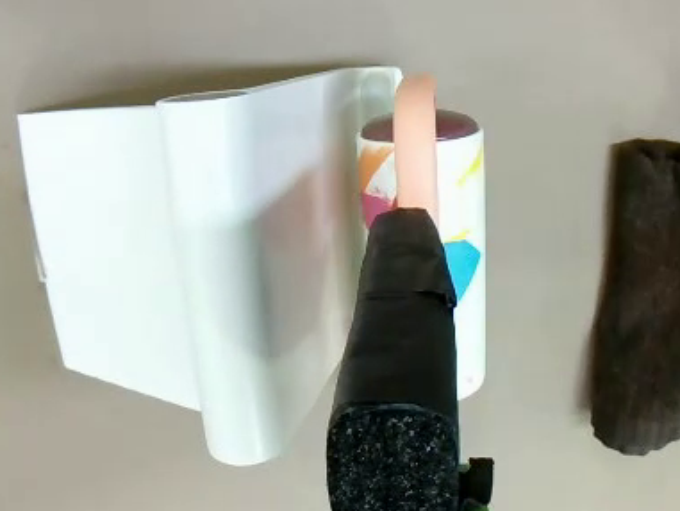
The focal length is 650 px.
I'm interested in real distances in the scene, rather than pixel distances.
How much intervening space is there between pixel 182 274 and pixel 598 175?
226mm

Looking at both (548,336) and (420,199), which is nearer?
(420,199)

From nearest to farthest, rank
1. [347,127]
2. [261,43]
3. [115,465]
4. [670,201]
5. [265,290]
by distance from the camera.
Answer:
[265,290]
[347,127]
[261,43]
[115,465]
[670,201]

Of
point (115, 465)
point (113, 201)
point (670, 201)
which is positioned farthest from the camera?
point (670, 201)

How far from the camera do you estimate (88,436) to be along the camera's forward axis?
0.265 meters

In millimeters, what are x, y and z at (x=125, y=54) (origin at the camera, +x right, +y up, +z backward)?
(-79, 75, -224)

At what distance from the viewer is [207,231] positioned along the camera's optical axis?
166 millimetres

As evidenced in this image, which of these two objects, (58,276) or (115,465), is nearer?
(58,276)

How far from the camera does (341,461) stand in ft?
0.297

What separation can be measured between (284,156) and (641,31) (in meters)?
0.222

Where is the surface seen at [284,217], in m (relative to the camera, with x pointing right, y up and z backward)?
(-0.015, 0.011, -0.180)

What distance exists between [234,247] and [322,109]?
57 millimetres

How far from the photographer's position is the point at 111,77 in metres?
0.225

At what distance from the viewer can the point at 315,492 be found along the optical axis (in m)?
0.314

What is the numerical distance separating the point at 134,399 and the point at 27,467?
6.2 cm

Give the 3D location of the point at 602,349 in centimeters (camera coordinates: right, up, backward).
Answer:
(14.8, -5.2, -34.2)

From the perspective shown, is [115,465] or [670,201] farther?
[670,201]

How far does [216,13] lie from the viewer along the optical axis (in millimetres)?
231

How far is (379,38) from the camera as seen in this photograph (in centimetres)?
25.4

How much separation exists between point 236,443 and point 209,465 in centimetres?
11.5

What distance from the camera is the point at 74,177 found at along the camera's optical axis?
0.676 ft

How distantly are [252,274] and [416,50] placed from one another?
13.8 cm

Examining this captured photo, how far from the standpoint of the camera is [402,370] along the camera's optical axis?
0.314 feet
